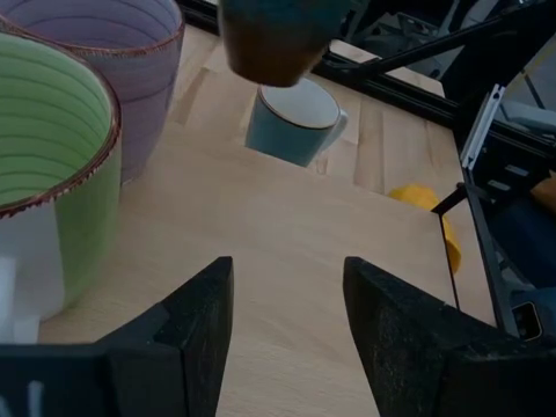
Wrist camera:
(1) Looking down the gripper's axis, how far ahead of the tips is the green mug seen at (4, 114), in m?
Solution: Still 0.055 metres.
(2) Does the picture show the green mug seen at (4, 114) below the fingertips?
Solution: No.
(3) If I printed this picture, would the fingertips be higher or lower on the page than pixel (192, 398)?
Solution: The fingertips are higher in the picture.
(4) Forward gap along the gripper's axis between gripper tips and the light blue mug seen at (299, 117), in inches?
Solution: 12.1 inches forward.
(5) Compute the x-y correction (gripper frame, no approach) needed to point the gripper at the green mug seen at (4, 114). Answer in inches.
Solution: Move the gripper 4.4 inches to the left and 1.6 inches up.
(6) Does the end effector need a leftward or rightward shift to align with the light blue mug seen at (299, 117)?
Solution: The answer is right.
